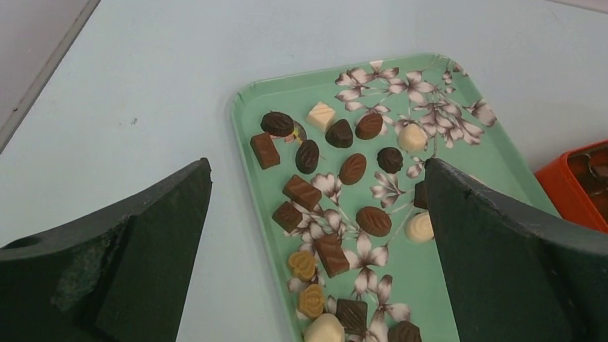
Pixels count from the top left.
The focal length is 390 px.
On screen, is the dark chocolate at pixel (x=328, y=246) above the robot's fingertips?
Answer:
no
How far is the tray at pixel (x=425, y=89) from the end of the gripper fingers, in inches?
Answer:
14.9
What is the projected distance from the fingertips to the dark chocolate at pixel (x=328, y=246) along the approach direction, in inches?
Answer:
2.2
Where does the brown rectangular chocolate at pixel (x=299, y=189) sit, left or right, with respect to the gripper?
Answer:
left
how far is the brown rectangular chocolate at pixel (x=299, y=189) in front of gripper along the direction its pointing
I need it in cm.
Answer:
11.0
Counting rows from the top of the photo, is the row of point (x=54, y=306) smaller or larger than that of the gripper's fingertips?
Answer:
larger
